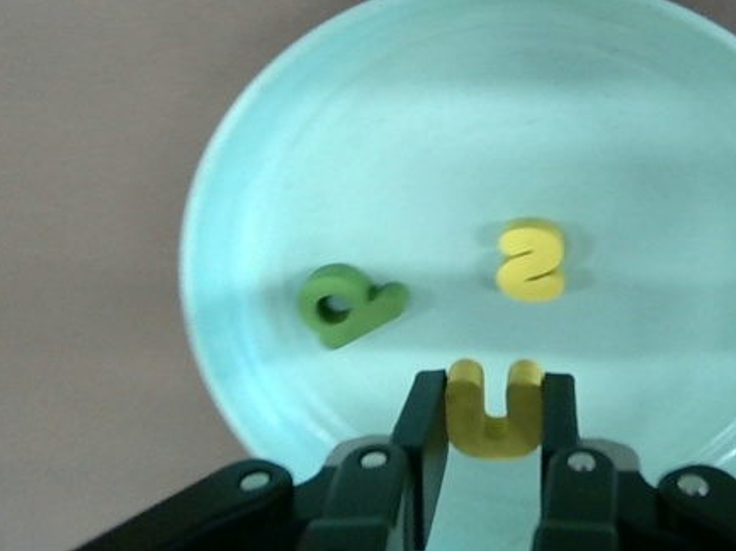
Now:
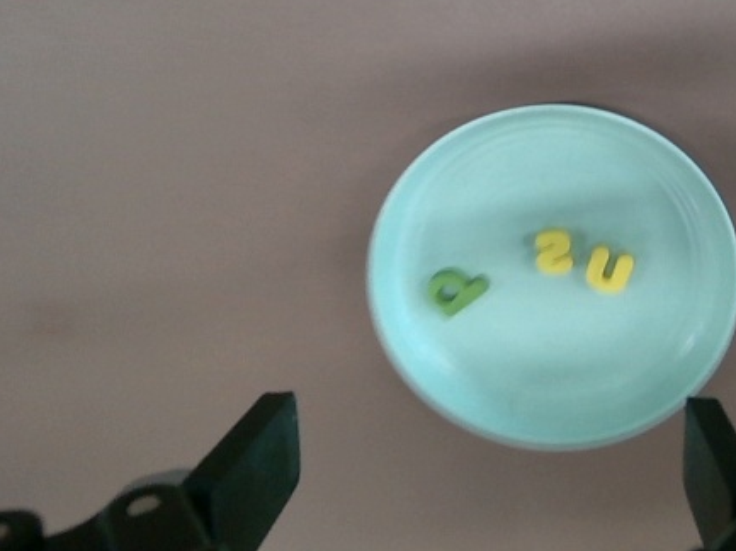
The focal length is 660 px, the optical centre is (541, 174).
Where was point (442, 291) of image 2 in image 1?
[325, 303]
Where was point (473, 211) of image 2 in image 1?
[392, 171]
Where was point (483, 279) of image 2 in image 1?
[400, 291]
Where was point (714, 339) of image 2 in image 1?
out of view
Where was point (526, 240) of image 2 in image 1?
[484, 235]
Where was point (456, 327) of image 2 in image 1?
[345, 364]
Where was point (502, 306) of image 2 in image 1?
[429, 340]
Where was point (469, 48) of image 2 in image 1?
out of view
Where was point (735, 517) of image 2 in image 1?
on the gripper
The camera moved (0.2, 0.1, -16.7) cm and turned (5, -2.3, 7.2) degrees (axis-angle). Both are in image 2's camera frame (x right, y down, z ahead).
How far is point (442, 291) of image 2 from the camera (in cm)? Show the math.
In image 1: (325, 303)
Lens distortion: small
Without the rotation = (325, 303) rotated by (-5, 2.3, -7.2) degrees = (371, 387)
Parallax in y = 387 - 291 = 96 px
Pixels from centre = 387 - 174 = 213 px
Depth = (focal length · move down - pixels from centre · move ahead) / parallax = (660 · 0.1 - 213 · (-16.7)) / 96 = (66 - (-3557.1)) / 96 = 3623.1 / 96 = 37.7 cm
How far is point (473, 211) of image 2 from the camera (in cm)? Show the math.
In image 1: (392, 171)
Lens distortion: small
Without the rotation = (392, 171) rotated by (-5, 2.3, -7.2) degrees = (423, 245)
Parallax in x = 423 - 473 = -50 px
Pixels from centre = 423 - 541 = -118 px
Depth = (focal length · move right - pixels from centre · move ahead) / parallax = (660 · 0.2 - (-118) · (-16.7)) / (-50) = (132 - 1970.6) / (-50) = -1838.6 / (-50) = 36.8 cm
